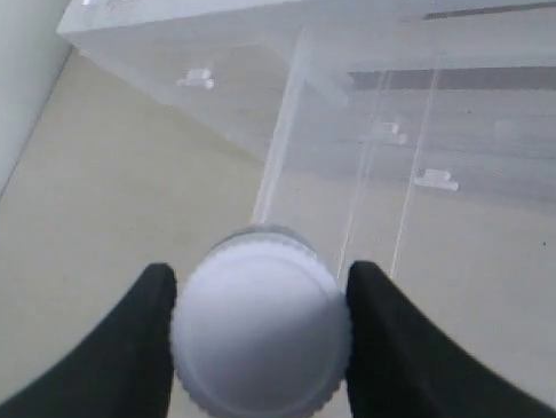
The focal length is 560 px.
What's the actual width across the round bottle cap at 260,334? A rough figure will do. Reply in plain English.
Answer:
The round bottle cap at 260,334 is approximately 3 cm in width.
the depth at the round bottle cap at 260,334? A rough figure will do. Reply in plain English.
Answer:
The round bottle cap at 260,334 sits 10 cm from the camera.
